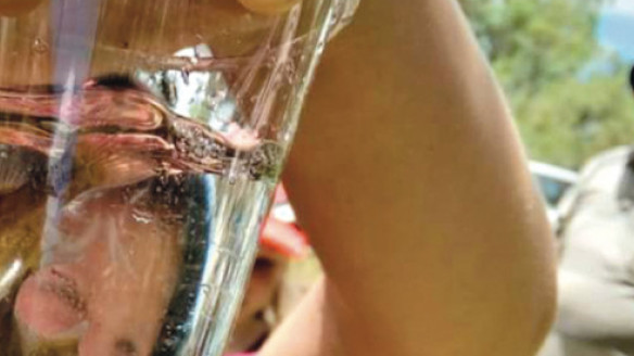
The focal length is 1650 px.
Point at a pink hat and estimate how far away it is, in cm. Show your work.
Location: (283, 229)
Edge pixels: (277, 187), (290, 257)
Span in pixels = sqrt((290 - 277)**2 + (257 - 187)**2) = 71 px
True span ~ 16.6 cm
Distance from the camera = focal length * true span / span in pixels = 1650 * 16.6 / 71 = 385.8 cm
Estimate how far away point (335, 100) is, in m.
2.165
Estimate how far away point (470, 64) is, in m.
2.200
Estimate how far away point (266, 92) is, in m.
1.969
